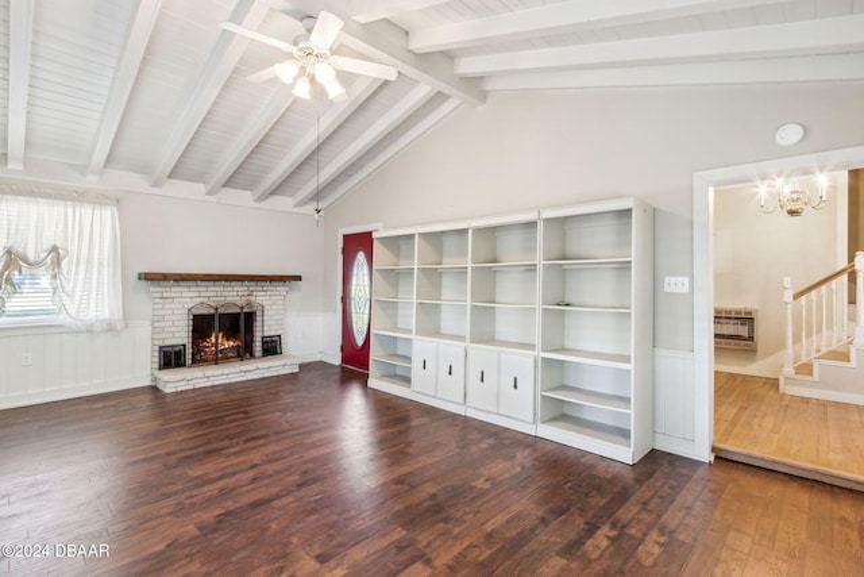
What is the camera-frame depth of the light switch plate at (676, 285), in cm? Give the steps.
Edge pixels: (663, 284), (690, 285)
Physical size across the line of sight ≈ 21.5 cm
Apparent size = √((690 − 663)² + (285 − 284)²) = 27 px
Focal length ≈ 420 px
Distance from the camera = focal length × physical size / apparent size = 420 × 21.5 / 27 = 334.4 cm
